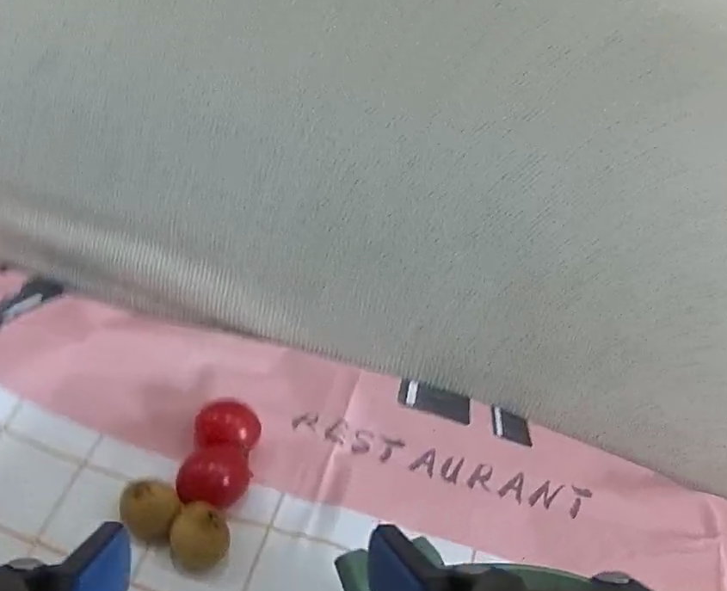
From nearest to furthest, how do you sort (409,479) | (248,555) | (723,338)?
(248,555)
(409,479)
(723,338)

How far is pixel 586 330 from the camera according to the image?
36.9cm

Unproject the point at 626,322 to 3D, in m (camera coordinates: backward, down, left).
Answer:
(-0.363, 0.012, -0.158)

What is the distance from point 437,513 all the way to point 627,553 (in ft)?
0.358

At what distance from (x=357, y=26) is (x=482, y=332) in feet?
0.624

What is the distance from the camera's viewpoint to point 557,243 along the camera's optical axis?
35.8 cm

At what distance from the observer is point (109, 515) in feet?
0.874

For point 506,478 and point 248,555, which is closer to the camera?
point 248,555

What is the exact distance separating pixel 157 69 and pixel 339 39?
0.111 metres

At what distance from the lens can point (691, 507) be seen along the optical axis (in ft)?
1.108

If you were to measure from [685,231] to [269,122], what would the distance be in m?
0.248

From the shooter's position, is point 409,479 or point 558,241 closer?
point 409,479

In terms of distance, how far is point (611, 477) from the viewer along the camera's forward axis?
352 millimetres

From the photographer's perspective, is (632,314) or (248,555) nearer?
(248,555)

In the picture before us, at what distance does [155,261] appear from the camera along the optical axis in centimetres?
39.9

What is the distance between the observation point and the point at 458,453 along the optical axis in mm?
338

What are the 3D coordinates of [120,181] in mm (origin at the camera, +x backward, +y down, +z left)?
(-386, -75, 151)

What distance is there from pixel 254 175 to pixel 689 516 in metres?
0.325

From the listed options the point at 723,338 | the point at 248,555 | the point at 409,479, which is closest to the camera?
the point at 248,555

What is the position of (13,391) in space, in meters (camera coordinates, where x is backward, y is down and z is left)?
(-0.304, 0.048, 0.185)

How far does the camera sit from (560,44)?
0.334 m

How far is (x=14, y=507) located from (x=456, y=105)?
308 millimetres

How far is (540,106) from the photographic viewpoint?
1.119 ft
